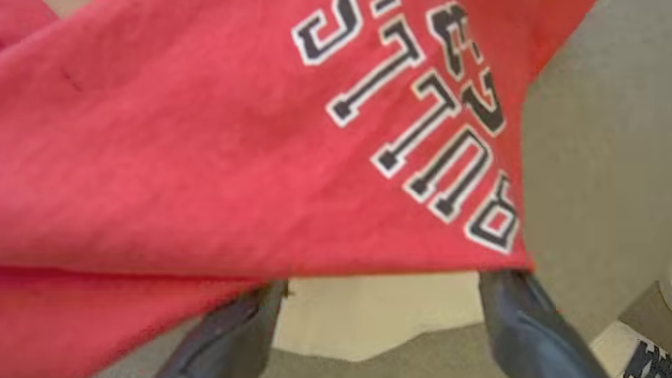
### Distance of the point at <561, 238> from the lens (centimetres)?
25.1 cm

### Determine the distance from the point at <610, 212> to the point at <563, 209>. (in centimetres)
3.3 cm

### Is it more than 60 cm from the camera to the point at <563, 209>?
nope

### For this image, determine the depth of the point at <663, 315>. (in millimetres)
711 mm

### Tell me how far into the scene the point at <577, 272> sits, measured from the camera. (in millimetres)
252 mm

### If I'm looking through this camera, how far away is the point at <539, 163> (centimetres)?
25.2 cm

